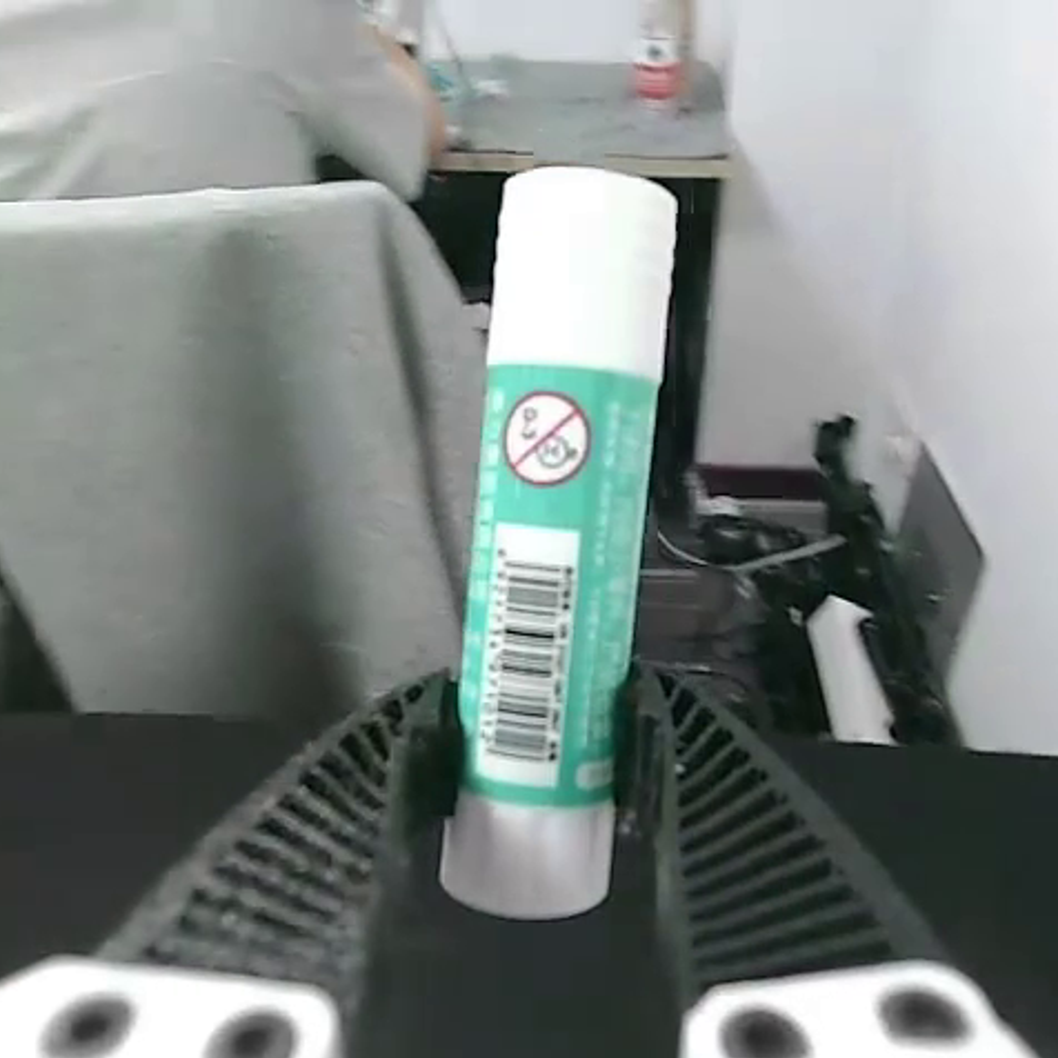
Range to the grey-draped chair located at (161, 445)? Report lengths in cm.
56.9 centimetres
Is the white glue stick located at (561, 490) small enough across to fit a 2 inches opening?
yes
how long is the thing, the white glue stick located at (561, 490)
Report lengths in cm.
9.6 centimetres
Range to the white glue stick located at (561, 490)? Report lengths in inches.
5.0 inches
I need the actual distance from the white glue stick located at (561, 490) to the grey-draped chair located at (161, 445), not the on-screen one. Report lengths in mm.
504 millimetres
